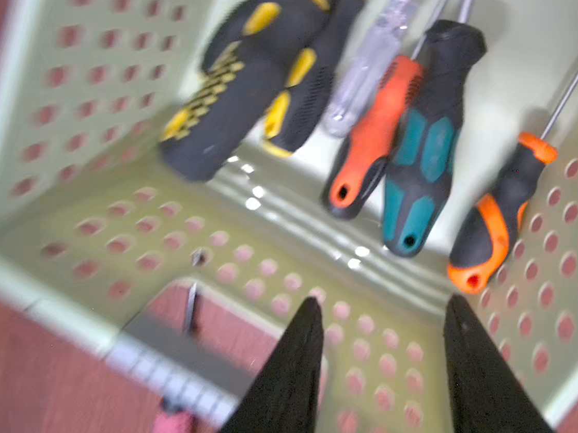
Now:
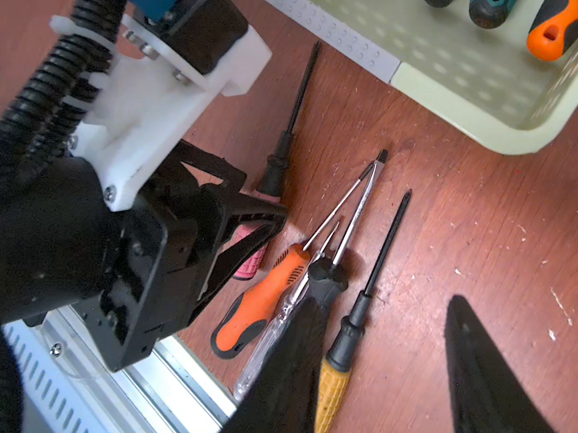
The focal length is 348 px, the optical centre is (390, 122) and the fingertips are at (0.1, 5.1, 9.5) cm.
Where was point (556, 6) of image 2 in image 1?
[476, 252]
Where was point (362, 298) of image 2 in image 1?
out of view
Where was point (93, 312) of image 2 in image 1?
out of view
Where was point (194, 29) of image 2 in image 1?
out of view
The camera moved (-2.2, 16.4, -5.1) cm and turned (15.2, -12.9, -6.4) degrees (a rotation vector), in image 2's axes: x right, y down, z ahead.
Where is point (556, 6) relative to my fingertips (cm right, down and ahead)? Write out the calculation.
In image 1: (476, 252)
Lens distortion: small
Corrected for the turn = (476, 252) rotated by (-15.2, 12.9, 6.4) degrees = (563, 408)
Shift in y = 408 - 6 = 402 px
Pixels from centre = 408 - 122 = 286 px
Depth = (focal length * move down - pixels from centre * move ahead) / shift = (348 * 16.4 - 286 * (-5.1)) / 402 = (5707.2 - (-1458.6)) / 402 = 7165.8 / 402 = 17.8 cm
Right of the camera ~ 8.5 cm
Down from the camera ~ -5.5 cm
Offset = (right, down, depth) - fingertips = (8.5, -5.5, 17.8) - (0.1, 5.1, 9.5) = (8.4, -10.6, 8.3) cm
Would closing now pinch that exact spot? no
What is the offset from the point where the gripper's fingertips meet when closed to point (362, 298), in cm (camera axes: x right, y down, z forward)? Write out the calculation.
In image 1: out of view, so can't triangulate
Depth ~ 21.6 cm
Right of the camera ~ -1.7 cm
Down from the camera ~ 10.2 cm
Offset = (right, down, depth) - fingertips = (-1.7, 10.2, 21.6) - (0.1, 5.1, 9.5) = (-1.8, 5.1, 12.1) cm
Would closing now pinch that exact spot? no
